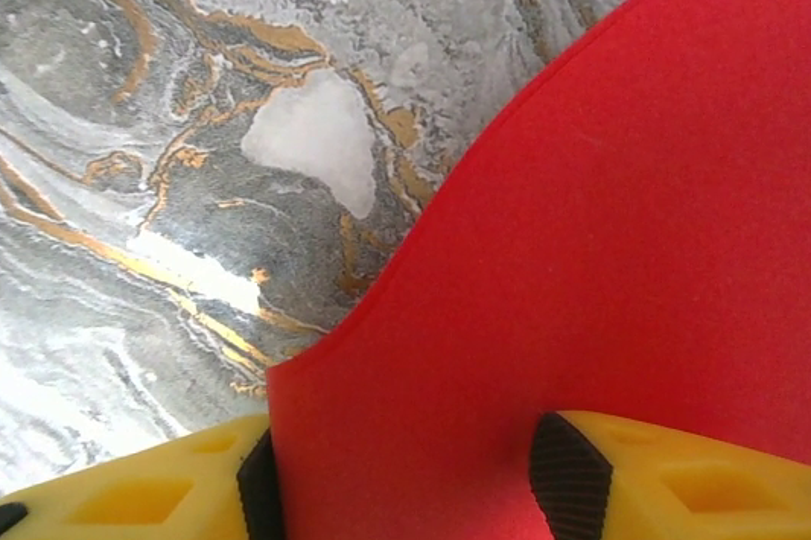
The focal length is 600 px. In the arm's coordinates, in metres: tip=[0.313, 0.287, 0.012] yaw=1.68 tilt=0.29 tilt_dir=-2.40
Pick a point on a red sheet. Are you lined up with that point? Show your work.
Red sheet: at (664, 244)
Spot straight below the gripper: (424, 435)
Gap right in the image ≈ 0.034 m
Gap up in the image ≈ 0.033 m
Image right, in the arm's axes = (cos(yaw), sin(yaw)) = (cos(1.68), sin(1.68)) = (-0.109, 0.994)
Image up, in the arm's axes = (-sin(yaw), cos(yaw)) = (-0.994, -0.109)
Move = gap right × image right + gap up × image up = 0.034 × (-0.109, 0.994) + 0.033 × (-0.994, -0.109) = (-0.037, 0.030) m
Target = tip + move = (0.313, 0.287) + (-0.037, 0.030) = (0.276, 0.317) m
Distance to move = √((-0.037)² + 0.030²) = 0.048 m
Lined up (within 0.02 m)? 0.048 ≥ 0.02, so no
